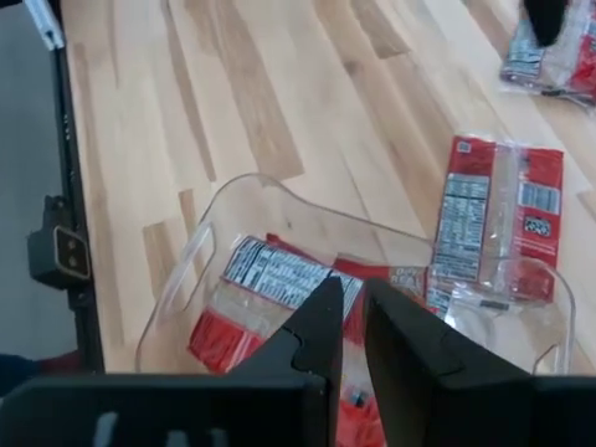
depth of the surface at [5, 148] = 157.2 cm.
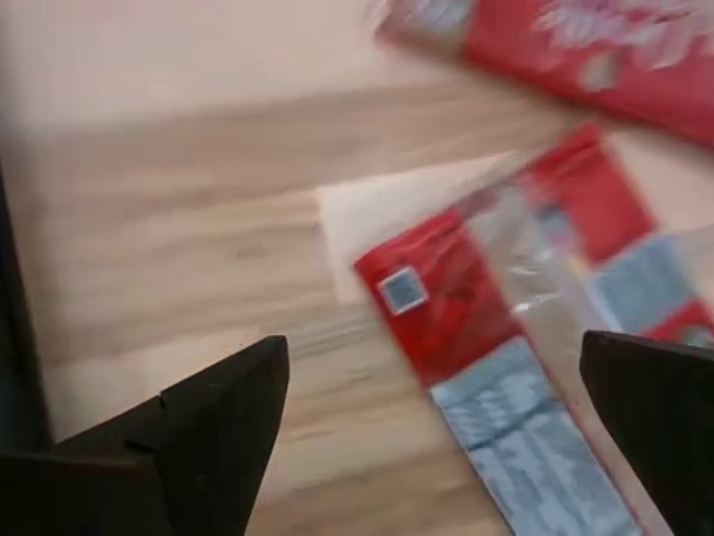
depth of the surface at [150, 174] = 18.8 cm.
